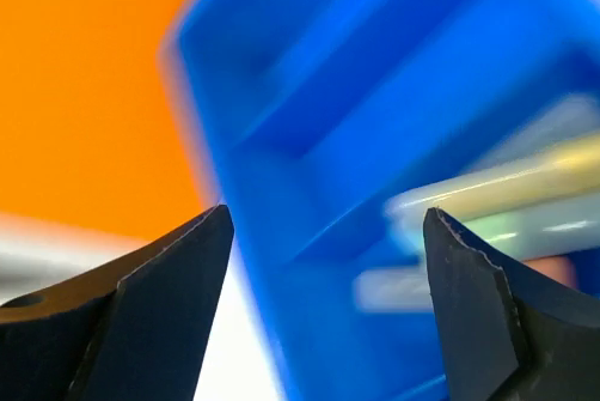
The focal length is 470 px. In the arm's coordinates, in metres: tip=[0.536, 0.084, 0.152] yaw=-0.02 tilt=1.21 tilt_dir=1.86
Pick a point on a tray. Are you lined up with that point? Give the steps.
Tray: at (359, 111)
Spot straight below the gripper: (487, 237)
Gap right in the picture ≈ -0.080 m
Gap up in the picture ≈ 0.083 m
Picture right, in the arm's axes = (cos(yaw), sin(yaw)) = (cos(-0.02), sin(-0.02)) = (1.000, -0.020)
Picture up, in the arm's axes = (-sin(yaw), cos(yaw)) = (0.020, 1.000)
Move = gap right × picture right + gap up × picture up = -0.080 × (1.000, -0.020) + 0.083 × (0.020, 1.000) = (-0.078, 0.085) m
Goal = tip + move = (0.536, 0.084) + (-0.078, 0.085) = (0.458, 0.169) m
Length of the move = √((-0.078)² + 0.085²) = 0.115 m
Lined up (within 0.02 m)? 0.115 ≥ 0.02, so no
